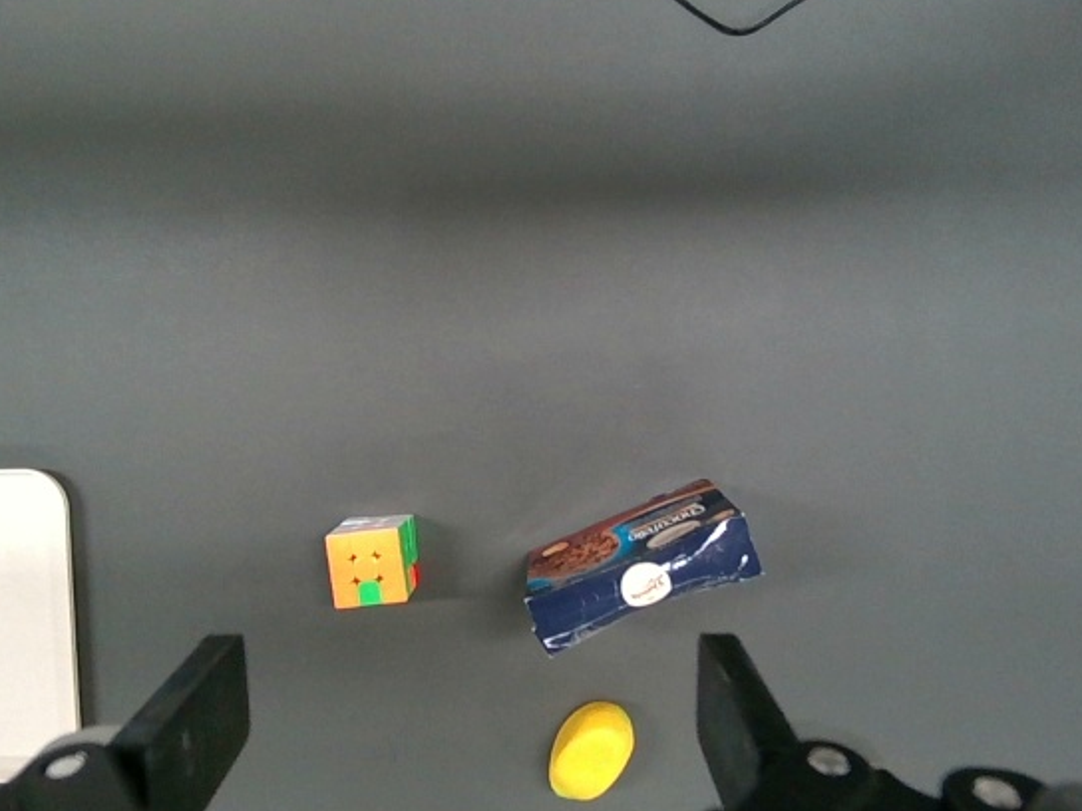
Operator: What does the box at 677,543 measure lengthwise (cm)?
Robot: Around 15.6 cm, longest side.
